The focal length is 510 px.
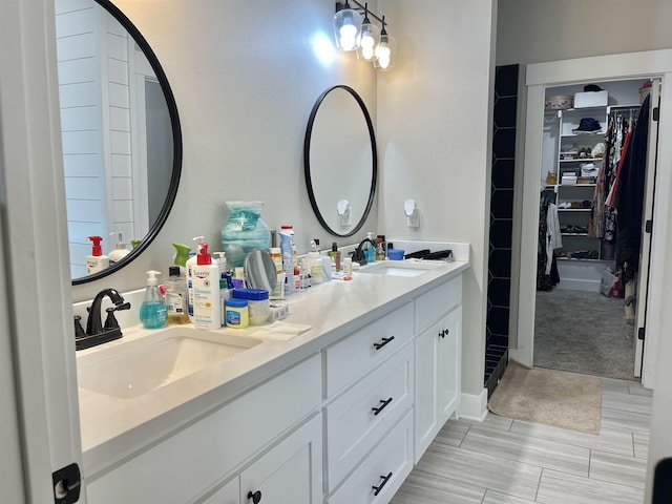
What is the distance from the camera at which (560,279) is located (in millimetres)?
6566

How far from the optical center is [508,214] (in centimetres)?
360

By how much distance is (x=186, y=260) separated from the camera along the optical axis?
5.13ft

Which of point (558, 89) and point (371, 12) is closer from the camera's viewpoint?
point (371, 12)

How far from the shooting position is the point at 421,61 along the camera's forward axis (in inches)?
110

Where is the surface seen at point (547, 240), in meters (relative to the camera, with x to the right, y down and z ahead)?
(2.56, -0.13, 6.16)

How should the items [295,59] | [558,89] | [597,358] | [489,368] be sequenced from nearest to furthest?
[295,59] → [489,368] → [597,358] → [558,89]

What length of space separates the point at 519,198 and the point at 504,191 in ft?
0.38

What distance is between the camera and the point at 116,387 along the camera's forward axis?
124cm

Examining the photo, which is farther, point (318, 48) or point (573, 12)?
point (573, 12)

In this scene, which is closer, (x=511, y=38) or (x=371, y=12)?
(x=371, y=12)

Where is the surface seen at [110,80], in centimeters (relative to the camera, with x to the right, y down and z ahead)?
(-63, -48, 142)

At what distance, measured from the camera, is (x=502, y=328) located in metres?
3.71

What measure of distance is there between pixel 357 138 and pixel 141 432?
2160 mm

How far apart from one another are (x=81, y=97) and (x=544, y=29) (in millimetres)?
3088

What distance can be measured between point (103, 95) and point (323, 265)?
1104 millimetres

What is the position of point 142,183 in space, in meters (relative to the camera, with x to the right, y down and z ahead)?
(-0.58, -0.21, 1.52)

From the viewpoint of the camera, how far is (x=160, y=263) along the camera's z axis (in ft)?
5.23

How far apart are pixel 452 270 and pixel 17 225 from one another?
2.15 meters

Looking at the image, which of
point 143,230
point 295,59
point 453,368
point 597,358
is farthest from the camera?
point 597,358

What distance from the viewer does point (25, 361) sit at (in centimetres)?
50

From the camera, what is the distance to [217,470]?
1.02 m

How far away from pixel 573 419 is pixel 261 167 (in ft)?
7.20
